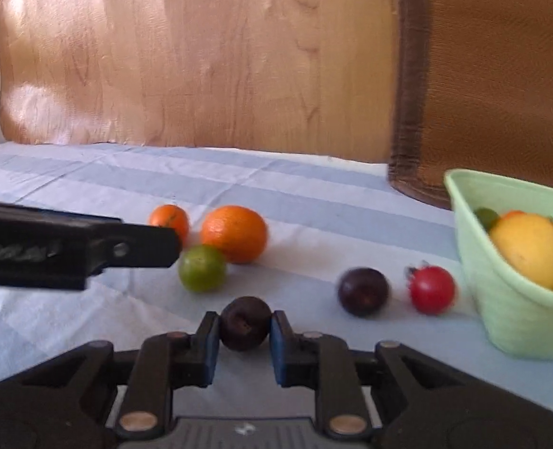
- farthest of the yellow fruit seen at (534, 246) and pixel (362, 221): pixel (362, 221)
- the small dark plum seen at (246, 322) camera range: 13.2 centimetres
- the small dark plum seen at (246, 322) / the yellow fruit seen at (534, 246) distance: 15.1 centimetres
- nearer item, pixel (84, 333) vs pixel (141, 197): pixel (84, 333)
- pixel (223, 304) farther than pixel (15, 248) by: 11.9 centimetres
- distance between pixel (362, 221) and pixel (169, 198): 17.2 centimetres
